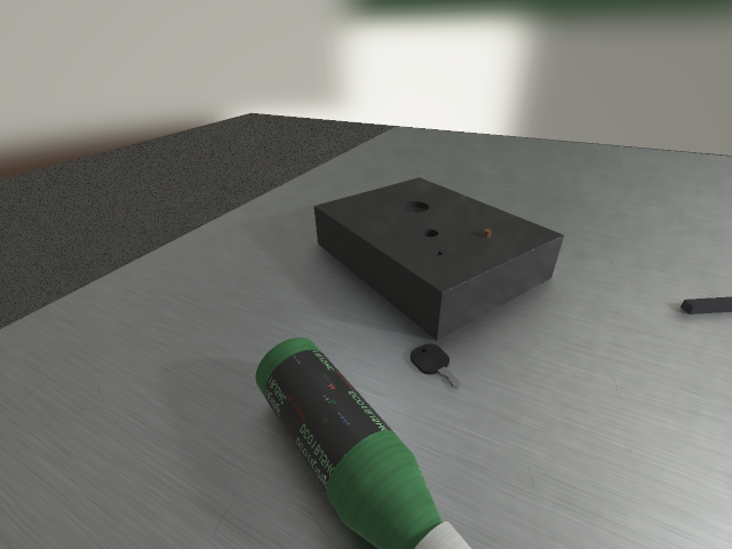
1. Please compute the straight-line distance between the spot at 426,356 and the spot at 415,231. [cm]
13.2 cm
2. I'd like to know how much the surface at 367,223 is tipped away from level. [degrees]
0 deg
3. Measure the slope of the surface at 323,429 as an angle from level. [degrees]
30 deg
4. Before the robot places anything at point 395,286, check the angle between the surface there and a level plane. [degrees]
90 deg
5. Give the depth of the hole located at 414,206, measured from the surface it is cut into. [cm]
0.7 cm
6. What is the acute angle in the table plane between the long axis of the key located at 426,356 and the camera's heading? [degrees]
30 deg
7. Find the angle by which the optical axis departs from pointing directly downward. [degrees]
57 deg
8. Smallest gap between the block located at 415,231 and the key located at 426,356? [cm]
0.8 cm
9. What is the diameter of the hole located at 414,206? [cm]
3.2 cm
